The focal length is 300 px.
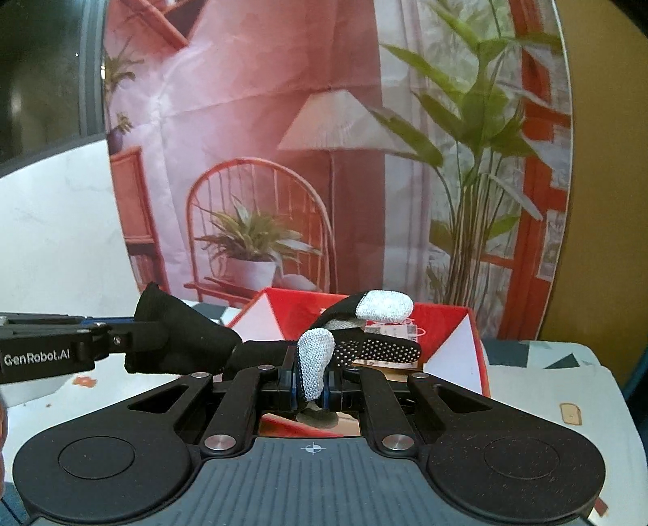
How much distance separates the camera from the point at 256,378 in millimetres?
89

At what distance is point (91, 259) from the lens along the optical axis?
0.97 m

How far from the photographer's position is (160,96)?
0.62m

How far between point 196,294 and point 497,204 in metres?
0.83

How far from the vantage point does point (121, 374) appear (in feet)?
1.50

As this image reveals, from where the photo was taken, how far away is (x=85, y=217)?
35.72 inches

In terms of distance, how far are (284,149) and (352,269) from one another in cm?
30.0

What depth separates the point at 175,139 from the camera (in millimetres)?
661

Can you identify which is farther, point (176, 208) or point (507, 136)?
point (176, 208)

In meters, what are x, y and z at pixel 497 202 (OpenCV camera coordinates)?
(0.356, -0.153, 0.482)

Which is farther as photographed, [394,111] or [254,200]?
[254,200]

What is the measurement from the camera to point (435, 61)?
408 millimetres

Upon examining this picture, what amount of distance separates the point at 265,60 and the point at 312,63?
10.9cm

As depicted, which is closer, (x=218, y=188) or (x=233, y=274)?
(x=218, y=188)

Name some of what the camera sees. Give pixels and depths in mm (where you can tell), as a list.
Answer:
- knit cloth glove [190, 344]
- glossy red cardboard box [445, 323]: 379 mm

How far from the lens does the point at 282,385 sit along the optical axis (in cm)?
9.4

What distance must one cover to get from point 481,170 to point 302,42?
0.43 meters

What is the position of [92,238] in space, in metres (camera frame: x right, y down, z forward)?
(-0.854, -0.171, 0.949)
